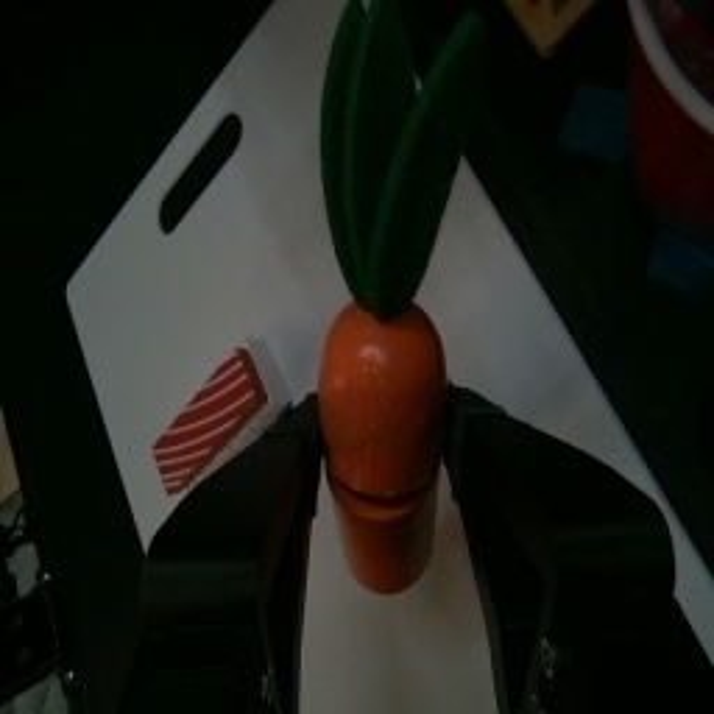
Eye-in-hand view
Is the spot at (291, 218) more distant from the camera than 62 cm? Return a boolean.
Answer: False
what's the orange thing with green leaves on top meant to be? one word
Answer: carrot
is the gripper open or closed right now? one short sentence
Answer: The gripper is closed on an object.
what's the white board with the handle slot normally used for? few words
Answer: chopping food on
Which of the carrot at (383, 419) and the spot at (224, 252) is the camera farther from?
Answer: The spot at (224, 252), it's more distant.
